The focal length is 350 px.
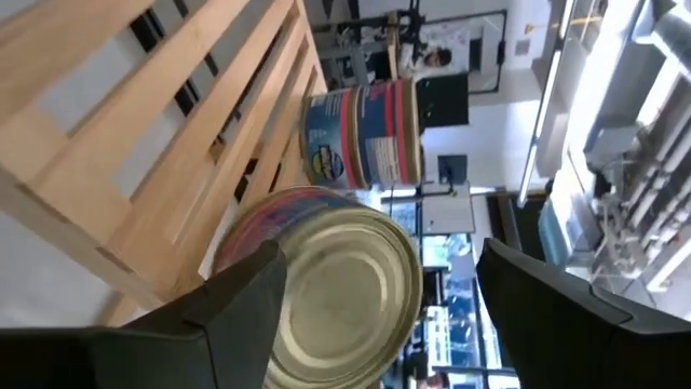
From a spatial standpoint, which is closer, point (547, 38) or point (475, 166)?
point (547, 38)

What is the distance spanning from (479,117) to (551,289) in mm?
4661

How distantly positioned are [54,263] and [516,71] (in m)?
4.643

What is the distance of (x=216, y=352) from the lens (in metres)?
0.062

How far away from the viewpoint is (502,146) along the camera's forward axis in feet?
15.006

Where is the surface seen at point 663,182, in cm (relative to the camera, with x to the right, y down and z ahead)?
(278.0, -14.2, 305.3)

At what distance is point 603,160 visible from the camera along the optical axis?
3.526 meters

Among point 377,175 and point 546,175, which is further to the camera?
point 546,175

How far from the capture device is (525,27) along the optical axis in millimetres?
3709

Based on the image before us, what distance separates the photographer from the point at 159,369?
1.85 inches

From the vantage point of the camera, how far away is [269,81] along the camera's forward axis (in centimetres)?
21.9

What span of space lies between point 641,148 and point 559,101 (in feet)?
3.609

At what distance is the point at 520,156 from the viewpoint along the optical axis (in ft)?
15.216

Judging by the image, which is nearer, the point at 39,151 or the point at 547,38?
the point at 39,151

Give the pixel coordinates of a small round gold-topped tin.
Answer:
(336, 285)

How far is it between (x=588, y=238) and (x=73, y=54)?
4782 millimetres

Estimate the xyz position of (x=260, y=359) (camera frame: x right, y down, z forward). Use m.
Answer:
(-0.021, 0.039, 0.084)

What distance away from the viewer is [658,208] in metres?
3.123
